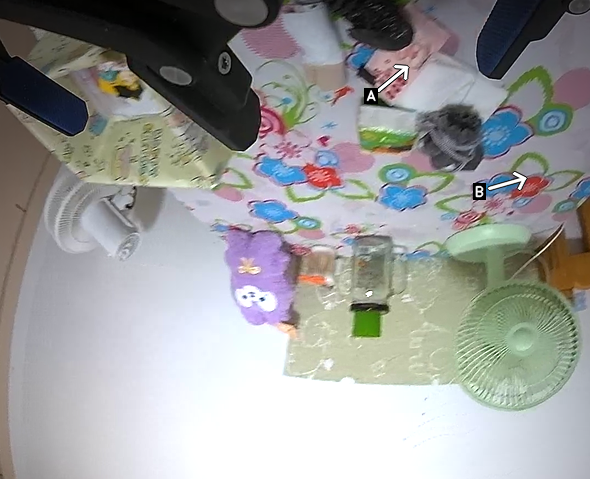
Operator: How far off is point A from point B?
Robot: Approximately 10.7 in.
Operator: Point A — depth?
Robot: Depth: 8.9 in.
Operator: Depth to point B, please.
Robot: The depth is 14.6 in.
